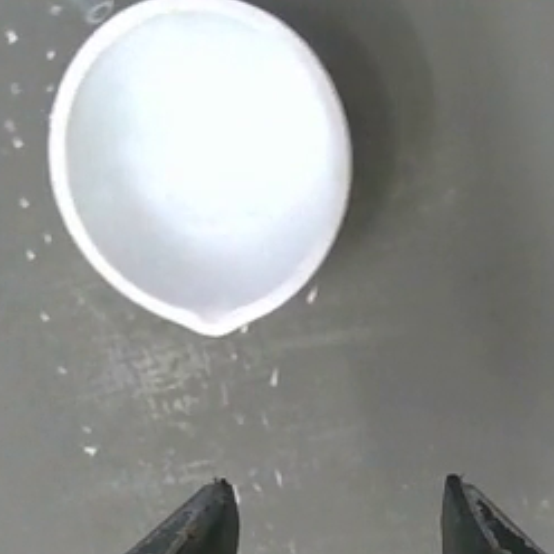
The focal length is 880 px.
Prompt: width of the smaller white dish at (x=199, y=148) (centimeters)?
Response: I'd say 6.5 cm.

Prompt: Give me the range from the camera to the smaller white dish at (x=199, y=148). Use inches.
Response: Roughly 7.3 in.

